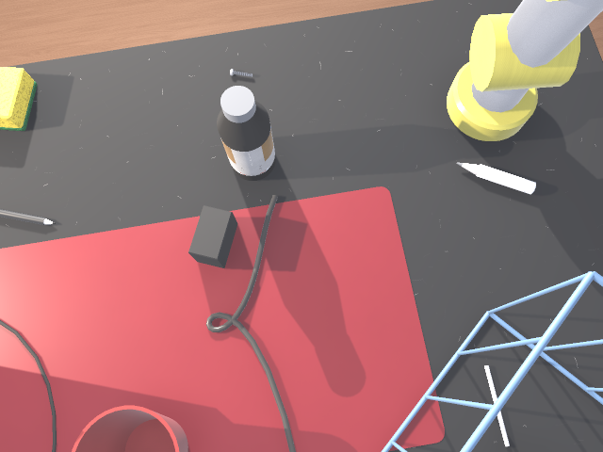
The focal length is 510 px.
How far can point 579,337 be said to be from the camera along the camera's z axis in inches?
20.24

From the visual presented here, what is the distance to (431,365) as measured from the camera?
0.509 meters

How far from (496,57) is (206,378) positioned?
1.329 ft

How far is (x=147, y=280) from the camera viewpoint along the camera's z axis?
1.769 ft

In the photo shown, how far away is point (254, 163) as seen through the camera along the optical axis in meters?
0.525

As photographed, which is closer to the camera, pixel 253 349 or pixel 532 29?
pixel 532 29

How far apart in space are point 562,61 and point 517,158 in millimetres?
130

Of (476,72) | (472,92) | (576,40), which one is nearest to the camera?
(576,40)

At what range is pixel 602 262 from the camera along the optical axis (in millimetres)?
535

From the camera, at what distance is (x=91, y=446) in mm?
434

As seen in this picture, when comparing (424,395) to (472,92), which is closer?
(424,395)

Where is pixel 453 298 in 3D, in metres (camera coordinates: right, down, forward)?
(0.156, 0.075, 0.528)

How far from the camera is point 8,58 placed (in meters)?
1.711

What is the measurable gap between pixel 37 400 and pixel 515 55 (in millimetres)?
557

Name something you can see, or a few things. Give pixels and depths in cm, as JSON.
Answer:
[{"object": "marker", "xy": [500, 177], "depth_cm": 55.0}, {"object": "bottle", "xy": [246, 134], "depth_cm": 47.4}]

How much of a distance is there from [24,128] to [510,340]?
0.577 meters

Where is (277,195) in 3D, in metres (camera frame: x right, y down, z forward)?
(-0.026, -0.034, 0.564)

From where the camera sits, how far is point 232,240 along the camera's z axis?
54.5cm
